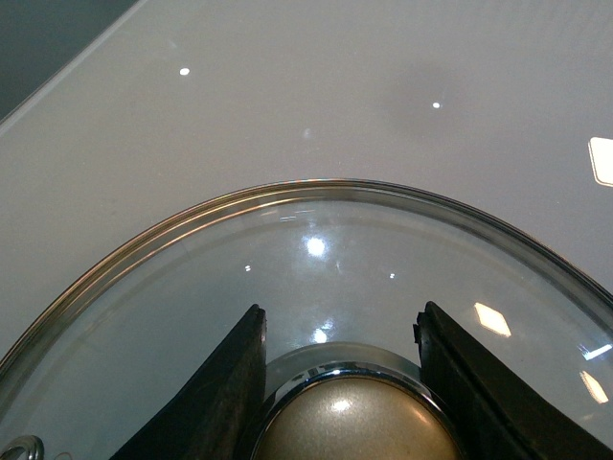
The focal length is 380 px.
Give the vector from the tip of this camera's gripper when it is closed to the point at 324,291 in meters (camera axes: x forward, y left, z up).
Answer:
(0.063, 0.001, -0.003)

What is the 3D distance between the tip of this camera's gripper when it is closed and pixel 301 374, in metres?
0.028

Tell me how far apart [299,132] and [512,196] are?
0.387 feet

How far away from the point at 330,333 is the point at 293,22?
0.251m

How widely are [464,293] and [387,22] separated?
234 mm

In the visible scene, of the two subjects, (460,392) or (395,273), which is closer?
(460,392)

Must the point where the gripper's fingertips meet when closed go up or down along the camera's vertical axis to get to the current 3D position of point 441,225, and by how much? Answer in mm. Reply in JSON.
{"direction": "up", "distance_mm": 26}

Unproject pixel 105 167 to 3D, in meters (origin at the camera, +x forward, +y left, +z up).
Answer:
(0.208, 0.109, 0.038)

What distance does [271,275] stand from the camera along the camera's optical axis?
16.8cm

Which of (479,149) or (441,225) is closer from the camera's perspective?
(441,225)

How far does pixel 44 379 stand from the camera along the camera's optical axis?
0.140m

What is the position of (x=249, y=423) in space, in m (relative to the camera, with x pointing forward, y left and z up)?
(0.081, 0.012, -0.040)

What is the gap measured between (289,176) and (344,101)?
7.4cm

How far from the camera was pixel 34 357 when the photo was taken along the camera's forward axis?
0.460 ft

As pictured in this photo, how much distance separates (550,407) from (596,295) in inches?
4.29

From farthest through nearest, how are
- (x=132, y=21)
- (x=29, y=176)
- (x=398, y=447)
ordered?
(x=132, y=21), (x=29, y=176), (x=398, y=447)

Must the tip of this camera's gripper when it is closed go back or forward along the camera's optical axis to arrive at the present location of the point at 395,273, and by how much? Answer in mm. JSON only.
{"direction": "forward", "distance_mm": 65}

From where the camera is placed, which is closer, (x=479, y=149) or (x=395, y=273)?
(x=395, y=273)

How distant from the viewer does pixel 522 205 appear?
18.4 centimetres

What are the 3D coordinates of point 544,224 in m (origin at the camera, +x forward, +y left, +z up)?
(0.177, -0.111, 0.005)

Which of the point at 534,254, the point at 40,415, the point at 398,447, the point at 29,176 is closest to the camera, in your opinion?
the point at 398,447

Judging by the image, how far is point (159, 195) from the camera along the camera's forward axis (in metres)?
0.193

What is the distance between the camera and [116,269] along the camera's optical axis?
0.530 ft

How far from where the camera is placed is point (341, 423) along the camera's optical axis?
7.0 cm

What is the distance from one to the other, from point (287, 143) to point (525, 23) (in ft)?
0.729

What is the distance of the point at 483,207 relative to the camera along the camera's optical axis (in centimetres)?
18.3

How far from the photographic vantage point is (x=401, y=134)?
0.715 feet
